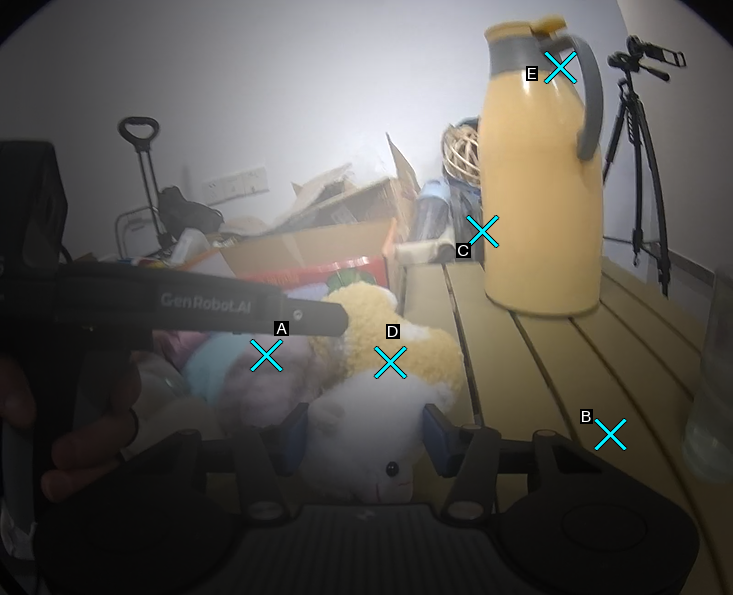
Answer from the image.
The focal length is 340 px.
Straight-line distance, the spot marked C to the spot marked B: 391mm.
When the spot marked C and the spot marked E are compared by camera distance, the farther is the spot marked C.
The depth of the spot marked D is 164mm.
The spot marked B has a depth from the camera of 165mm.
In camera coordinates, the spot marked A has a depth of 234mm.
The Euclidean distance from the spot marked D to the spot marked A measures 108mm.
